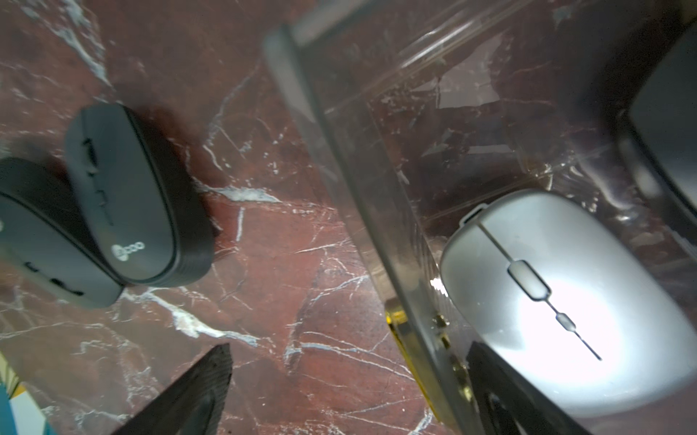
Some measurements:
Before grasping the black mouse @ column 143, row 213, does the gripper need to go left? Yep
TCP to the silver-grey mouse @ column 557, row 296, side/vertical/depth components? Reply in plain English. The fingertips will meet the silver-grey mouse @ column 557, row 296 after a gripper-frame move of 0.083 meters right, 0.018 meters up and 0.011 meters forward.
What vertical offset, in the gripper frame, lies between the black mouse @ column 143, row 213 and the gripper's approach axis? Reply in plain English. In the end effector frame, the vertical misalignment between the approach axis and the black mouse @ column 143, row 213 is 0.035 meters up.
Distance from the jaw tips to the black mouse @ column 143, row 213 along the approach axis? Reply in plain English. Ignoring sideways offset, the black mouse @ column 143, row 213 is ahead of the fingertips along the gripper's axis by 0.046 meters.
